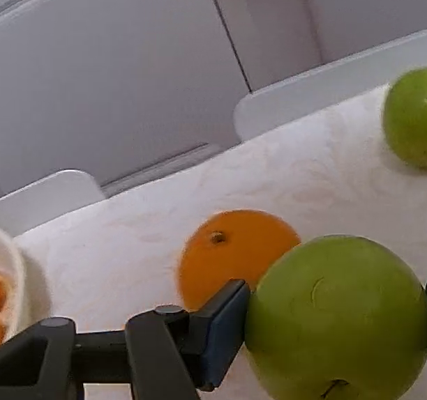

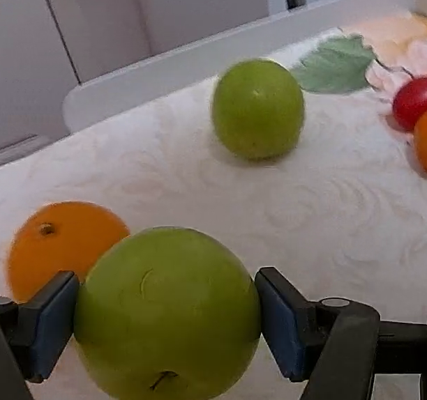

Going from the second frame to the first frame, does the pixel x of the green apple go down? no
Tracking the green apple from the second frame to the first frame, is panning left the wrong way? yes
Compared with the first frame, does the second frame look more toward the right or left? right
